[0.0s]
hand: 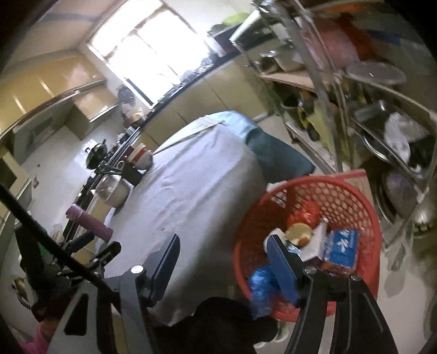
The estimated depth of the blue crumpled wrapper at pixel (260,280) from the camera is 19.4 cm.
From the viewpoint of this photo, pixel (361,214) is 19.6 cm away.
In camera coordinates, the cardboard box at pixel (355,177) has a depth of 32.8 cm.
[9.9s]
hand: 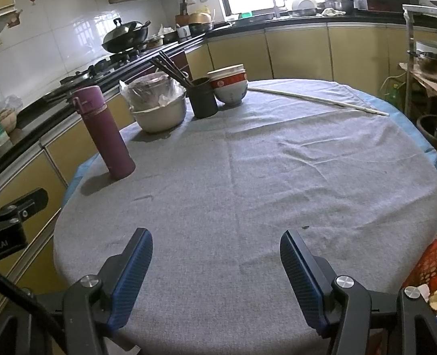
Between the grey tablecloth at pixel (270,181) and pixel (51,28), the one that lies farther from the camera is pixel (51,28).
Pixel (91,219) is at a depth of 38.6 cm.
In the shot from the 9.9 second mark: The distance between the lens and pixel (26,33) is 82.3 cm.
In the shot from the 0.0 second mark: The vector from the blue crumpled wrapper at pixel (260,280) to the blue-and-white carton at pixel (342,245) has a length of 14.4 cm.
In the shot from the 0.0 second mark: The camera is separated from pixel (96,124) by 151.5 cm.
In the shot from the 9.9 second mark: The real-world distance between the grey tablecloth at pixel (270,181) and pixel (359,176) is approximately 13.7 cm.
